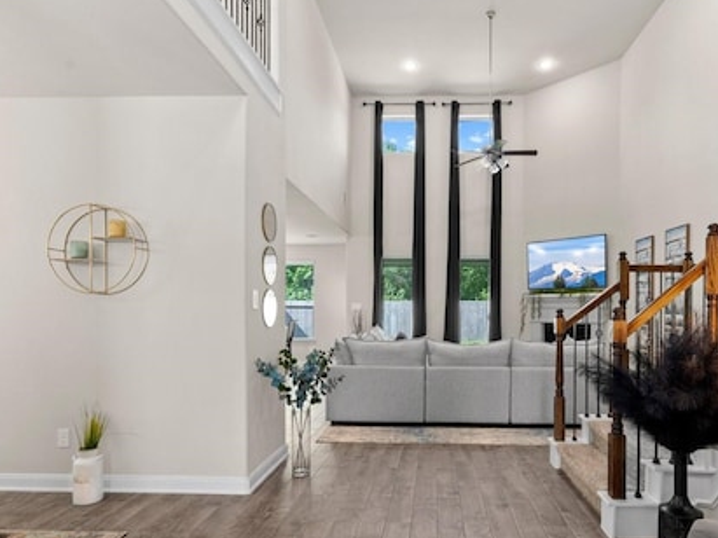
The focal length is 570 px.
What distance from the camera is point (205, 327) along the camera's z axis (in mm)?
4054

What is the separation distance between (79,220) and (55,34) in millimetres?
1352

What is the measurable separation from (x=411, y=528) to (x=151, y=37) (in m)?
3.07

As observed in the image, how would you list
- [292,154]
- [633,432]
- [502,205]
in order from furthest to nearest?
1. [502,205]
2. [292,154]
3. [633,432]

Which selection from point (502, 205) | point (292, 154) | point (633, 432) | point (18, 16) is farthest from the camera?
point (502, 205)

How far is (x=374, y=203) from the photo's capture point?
33.2 feet

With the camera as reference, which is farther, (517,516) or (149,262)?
(149,262)

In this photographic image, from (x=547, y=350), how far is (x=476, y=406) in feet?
3.11

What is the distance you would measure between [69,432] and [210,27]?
2.87 metres

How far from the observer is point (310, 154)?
253 inches

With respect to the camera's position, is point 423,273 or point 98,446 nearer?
point 98,446

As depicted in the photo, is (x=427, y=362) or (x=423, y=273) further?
(x=423, y=273)

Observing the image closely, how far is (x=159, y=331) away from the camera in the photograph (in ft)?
13.5

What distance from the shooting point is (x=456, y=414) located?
5.77 m

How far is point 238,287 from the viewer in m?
4.05

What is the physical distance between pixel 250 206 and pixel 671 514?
3.25 metres

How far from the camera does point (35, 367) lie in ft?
13.7

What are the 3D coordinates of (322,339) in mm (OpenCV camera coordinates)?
(-648, 1331, 10569)

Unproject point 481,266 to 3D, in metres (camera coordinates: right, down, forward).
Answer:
(2.19, -0.04, 9.90)

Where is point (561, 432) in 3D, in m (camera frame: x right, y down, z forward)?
(1.70, 1.37, 4.52)

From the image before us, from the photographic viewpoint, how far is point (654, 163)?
7180mm

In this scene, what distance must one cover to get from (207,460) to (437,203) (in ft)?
23.0

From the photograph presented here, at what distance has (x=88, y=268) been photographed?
419 cm
